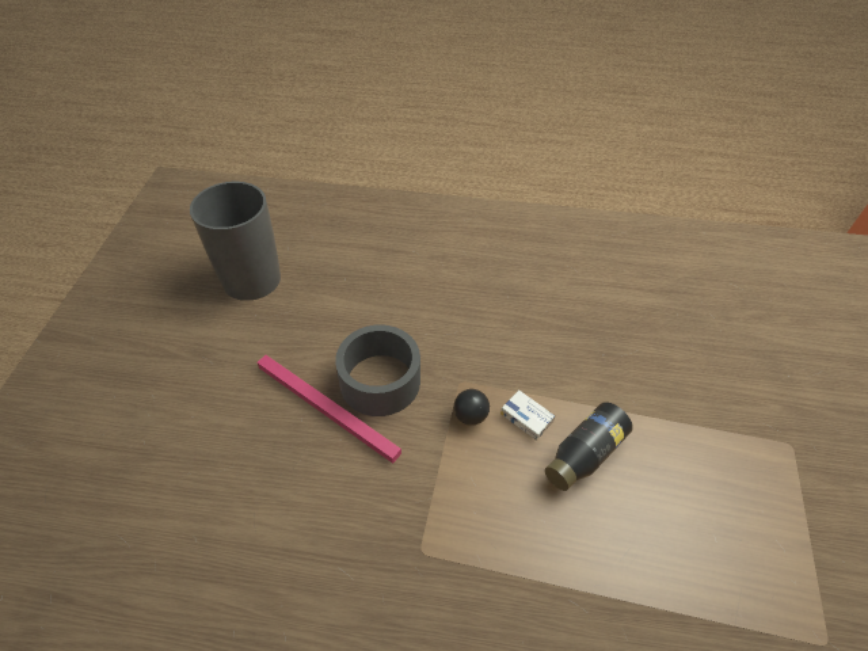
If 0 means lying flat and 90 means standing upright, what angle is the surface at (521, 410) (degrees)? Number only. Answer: 1
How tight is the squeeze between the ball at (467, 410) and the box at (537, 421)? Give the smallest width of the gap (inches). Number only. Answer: 0.6
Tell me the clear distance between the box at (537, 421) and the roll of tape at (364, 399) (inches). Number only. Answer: 3.8
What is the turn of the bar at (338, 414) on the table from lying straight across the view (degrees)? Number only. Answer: 37
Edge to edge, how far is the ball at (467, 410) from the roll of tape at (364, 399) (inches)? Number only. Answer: 1.8
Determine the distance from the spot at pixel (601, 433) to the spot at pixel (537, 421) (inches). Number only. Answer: 2.8
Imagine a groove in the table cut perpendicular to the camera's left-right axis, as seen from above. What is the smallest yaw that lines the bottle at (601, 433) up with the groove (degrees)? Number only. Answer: 45
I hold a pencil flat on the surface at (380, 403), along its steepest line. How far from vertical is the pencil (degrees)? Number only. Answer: 0
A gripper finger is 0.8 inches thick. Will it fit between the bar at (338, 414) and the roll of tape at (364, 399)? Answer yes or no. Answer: No
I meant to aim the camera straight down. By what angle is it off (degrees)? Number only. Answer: 39
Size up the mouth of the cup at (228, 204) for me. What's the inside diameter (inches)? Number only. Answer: 3.2
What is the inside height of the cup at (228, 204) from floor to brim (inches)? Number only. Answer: 4.9
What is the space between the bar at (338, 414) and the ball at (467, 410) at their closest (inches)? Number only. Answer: 2.7
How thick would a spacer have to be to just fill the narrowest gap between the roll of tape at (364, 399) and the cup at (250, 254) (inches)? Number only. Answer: 6.1
